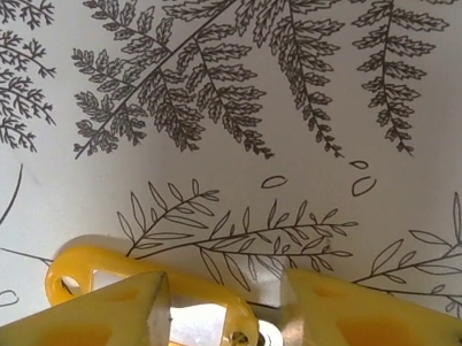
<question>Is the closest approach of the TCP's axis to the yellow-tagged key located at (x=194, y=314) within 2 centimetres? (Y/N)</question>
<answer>Y</answer>
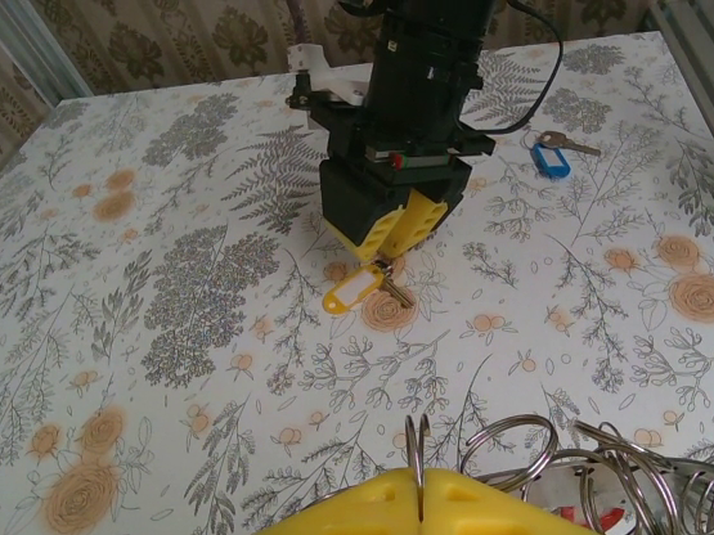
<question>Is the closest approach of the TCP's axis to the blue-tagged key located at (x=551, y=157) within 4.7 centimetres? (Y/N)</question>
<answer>N</answer>
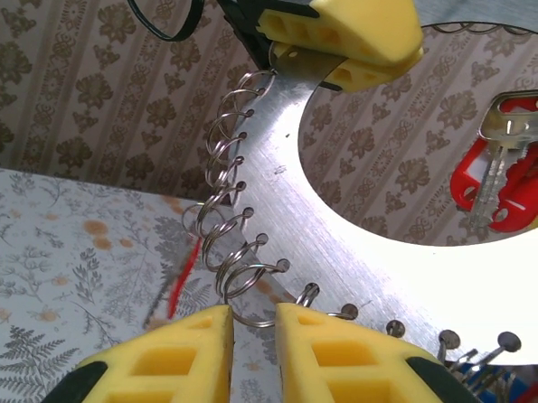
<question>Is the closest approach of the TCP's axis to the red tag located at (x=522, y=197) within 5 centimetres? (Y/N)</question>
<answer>N</answer>
